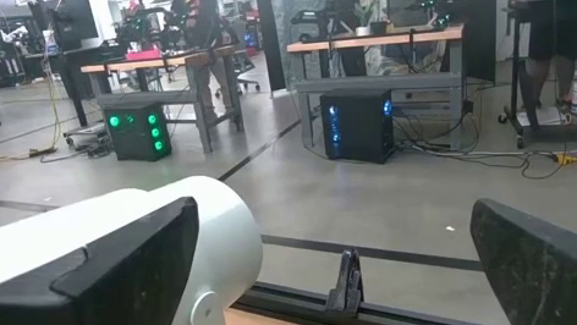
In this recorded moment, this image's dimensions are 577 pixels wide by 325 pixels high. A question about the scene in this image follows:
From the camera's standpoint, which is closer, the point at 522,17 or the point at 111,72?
the point at 522,17

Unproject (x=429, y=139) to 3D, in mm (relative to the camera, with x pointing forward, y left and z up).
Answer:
(2956, -1073, 172)

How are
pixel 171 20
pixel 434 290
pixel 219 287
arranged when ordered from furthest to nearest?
pixel 171 20
pixel 434 290
pixel 219 287

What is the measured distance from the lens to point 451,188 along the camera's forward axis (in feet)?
7.457

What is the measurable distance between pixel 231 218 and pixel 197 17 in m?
3.328

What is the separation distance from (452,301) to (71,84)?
11.511 feet

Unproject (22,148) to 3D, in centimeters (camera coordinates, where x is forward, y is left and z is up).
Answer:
(386.7, 254.0, 13.6)

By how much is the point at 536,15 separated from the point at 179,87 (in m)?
2.829

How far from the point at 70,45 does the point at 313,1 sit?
7.735ft

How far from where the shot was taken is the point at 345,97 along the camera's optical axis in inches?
103.56

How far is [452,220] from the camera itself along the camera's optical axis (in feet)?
6.490

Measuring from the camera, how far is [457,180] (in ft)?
7.731

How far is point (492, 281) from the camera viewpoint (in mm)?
98

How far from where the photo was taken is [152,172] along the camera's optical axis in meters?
3.028

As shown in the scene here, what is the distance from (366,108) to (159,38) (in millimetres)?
1836

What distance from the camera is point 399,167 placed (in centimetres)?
263.0

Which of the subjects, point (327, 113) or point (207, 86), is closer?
point (327, 113)

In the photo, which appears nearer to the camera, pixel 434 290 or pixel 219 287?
pixel 219 287

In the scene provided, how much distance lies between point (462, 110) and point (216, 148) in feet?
6.463

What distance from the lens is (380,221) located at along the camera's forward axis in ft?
6.749

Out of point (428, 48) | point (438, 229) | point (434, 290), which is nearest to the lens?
point (434, 290)

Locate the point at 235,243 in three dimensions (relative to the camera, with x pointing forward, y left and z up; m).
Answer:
(0.232, 0.031, -0.047)

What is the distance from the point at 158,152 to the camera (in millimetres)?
3332
